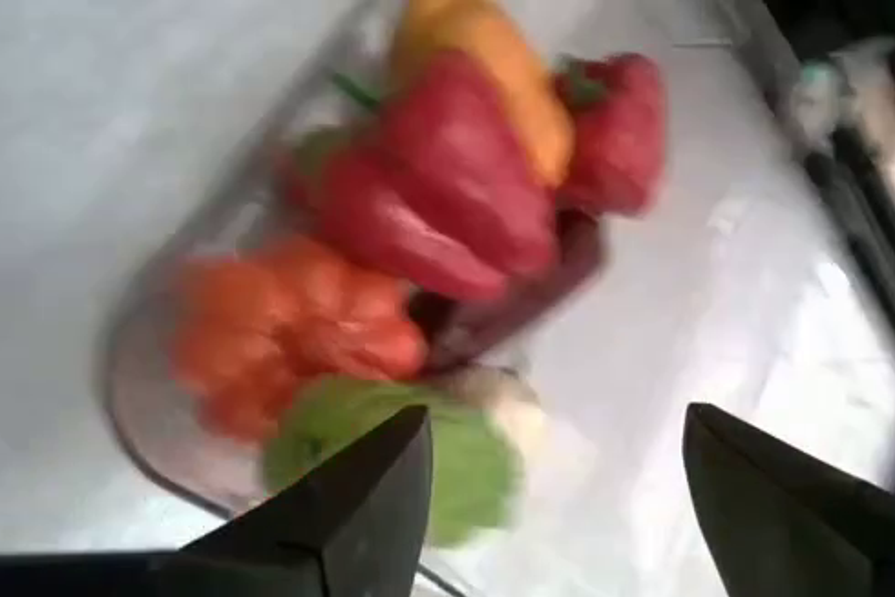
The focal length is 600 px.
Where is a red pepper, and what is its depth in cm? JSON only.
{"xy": [612, 88], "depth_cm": 28.6}
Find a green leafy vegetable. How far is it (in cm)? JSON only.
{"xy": [340, 409], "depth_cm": 17.2}
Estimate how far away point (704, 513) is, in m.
0.097
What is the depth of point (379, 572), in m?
0.076
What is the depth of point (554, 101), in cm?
23.8
